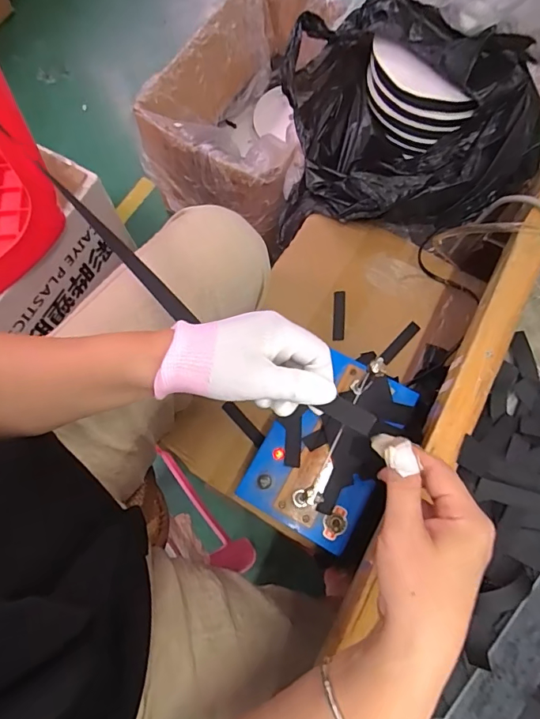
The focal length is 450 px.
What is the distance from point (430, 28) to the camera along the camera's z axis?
0.603 metres

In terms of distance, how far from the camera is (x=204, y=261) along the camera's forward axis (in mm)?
482

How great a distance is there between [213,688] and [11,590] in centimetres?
27.2

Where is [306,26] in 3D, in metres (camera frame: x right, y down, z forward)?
(0.054, -0.499, 0.668)

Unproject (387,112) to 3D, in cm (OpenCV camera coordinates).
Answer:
(16.8, -35.2, 63.6)

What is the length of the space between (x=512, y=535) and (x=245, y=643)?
265mm

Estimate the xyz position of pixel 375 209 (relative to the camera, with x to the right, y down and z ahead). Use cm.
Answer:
(14.2, -20.1, 59.9)

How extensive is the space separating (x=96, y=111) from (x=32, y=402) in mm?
1440

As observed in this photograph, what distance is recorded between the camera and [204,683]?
1.338 feet

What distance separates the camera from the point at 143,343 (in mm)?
318

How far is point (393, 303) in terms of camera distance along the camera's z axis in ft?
2.019

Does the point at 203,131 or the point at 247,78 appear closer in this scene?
the point at 203,131

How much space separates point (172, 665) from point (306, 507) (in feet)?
0.619

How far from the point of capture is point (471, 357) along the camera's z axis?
1.214ft

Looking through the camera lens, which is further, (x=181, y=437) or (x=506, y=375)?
(x=181, y=437)

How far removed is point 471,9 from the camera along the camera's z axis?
52.8cm

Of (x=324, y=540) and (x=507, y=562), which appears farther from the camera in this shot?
(x=324, y=540)

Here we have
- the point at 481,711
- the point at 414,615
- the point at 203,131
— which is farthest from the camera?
the point at 203,131

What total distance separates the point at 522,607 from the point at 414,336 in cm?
34.4

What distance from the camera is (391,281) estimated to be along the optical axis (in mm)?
626

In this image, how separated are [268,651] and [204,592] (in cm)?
8.5

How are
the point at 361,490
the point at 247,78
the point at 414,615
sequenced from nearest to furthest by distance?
the point at 414,615
the point at 361,490
the point at 247,78

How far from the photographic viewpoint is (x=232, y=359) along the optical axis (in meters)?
0.296
